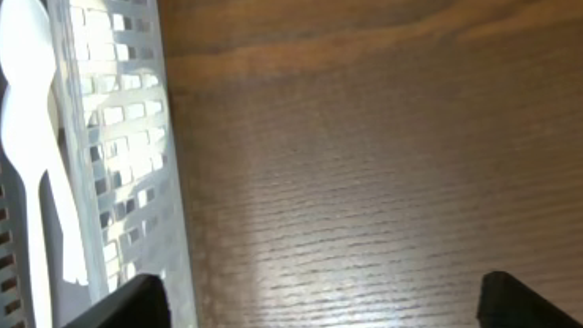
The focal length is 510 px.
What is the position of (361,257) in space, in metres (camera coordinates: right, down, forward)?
(0.037, 0.049, 0.271)

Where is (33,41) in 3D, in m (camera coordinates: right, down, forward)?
(-0.135, -0.064, 0.270)

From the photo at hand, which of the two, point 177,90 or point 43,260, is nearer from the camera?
point 177,90

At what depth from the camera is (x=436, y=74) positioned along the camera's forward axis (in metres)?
0.244

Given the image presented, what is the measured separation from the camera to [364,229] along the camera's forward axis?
0.268 m

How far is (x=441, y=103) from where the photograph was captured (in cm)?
24.6

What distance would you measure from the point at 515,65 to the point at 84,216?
20.2 centimetres

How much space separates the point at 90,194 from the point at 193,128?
0.264ft

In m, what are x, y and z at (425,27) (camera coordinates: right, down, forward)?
(0.065, -0.066, 0.240)

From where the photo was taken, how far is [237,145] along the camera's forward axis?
276mm

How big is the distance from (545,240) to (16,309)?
306 millimetres

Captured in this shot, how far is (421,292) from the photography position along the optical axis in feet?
0.876

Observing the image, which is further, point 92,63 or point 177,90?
point 177,90

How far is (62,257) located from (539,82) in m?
0.280

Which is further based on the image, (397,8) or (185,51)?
(185,51)

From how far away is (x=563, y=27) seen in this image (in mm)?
225

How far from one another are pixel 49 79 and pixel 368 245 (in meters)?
0.190

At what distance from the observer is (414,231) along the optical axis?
0.261 m

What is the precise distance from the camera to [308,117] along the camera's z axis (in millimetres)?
263

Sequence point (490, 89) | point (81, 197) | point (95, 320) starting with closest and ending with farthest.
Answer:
1. point (95, 320)
2. point (81, 197)
3. point (490, 89)

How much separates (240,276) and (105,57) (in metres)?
0.137

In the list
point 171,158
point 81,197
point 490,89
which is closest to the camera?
point 81,197

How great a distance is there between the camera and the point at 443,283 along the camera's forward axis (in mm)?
263
